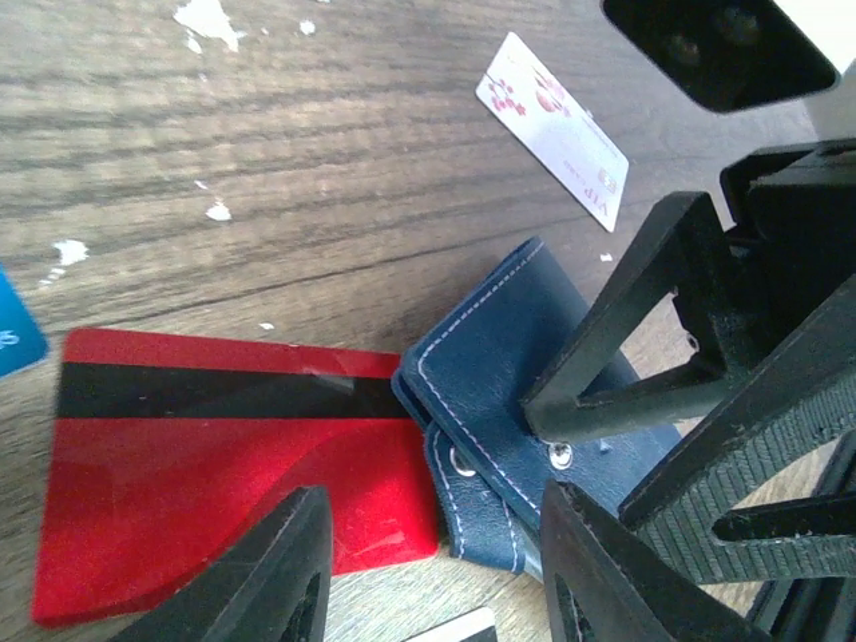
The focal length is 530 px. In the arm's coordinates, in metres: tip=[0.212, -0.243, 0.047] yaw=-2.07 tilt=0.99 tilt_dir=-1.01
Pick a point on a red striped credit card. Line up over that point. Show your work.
Red striped credit card: at (229, 468)
Where the gripper would land: (341, 521)
Offset right in the image ≈ -0.027 m
Offset up in the image ≈ 0.010 m
Image right, in the arm's axes = (cos(yaw), sin(yaw)) = (cos(-2.07), sin(-2.07)) = (-0.479, -0.878)
Image up, in the arm's axes = (-sin(yaw), cos(yaw)) = (0.878, -0.479)
Move = offset right × image right + offset up × image up = -0.027 × (-0.479, -0.878) + 0.010 × (0.878, -0.479) = (0.022, 0.019) m
Goal = tip + move = (0.212, -0.243) + (0.022, 0.019) = (0.234, -0.224) m
Length of the move = √(0.022² + 0.019²) = 0.029 m
Lined up to begin with (within 0.02 m)? 0.029 ≥ 0.02, so no
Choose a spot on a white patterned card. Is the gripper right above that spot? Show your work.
White patterned card: at (555, 121)
Where the gripper would land: (341, 521)
Offset right in the image ≈ 0.091 m
Offset up in the image ≈ 0.167 m
Image right, in the arm's axes = (cos(yaw), sin(yaw)) = (cos(-2.07), sin(-2.07)) = (-0.479, -0.878)
Image up, in the arm's axes = (-sin(yaw), cos(yaw)) = (0.878, -0.479)
Move = offset right × image right + offset up × image up = 0.091 × (-0.479, -0.878) + 0.167 × (0.878, -0.479) = (0.103, -0.160) m
Goal = tip + move = (0.212, -0.243) + (0.103, -0.160) = (0.315, -0.403) m
Length of the move = √(0.103² + (-0.160)²) = 0.190 m
Lined up (within 0.02 m)? 0.190 ≥ 0.02, so no
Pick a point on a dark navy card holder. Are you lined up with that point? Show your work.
Dark navy card holder: at (515, 363)
Where the gripper would land: (341, 521)
Offset right in the image ≈ 0.045 m
Offset up in the image ≈ 0.044 m
Image right, in the arm's axes = (cos(yaw), sin(yaw)) = (cos(-2.07), sin(-2.07)) = (-0.479, -0.878)
Image up, in the arm's axes = (-sin(yaw), cos(yaw)) = (0.878, -0.479)
Move = offset right × image right + offset up × image up = 0.045 × (-0.479, -0.878) + 0.044 × (0.878, -0.479) = (0.017, -0.061) m
Goal = tip + move = (0.212, -0.243) + (0.017, -0.061) = (0.229, -0.304) m
Length of the move = √(0.017² + (-0.061)²) = 0.063 m
Lined up (within 0.02 m)? 0.063 ≥ 0.02, so no
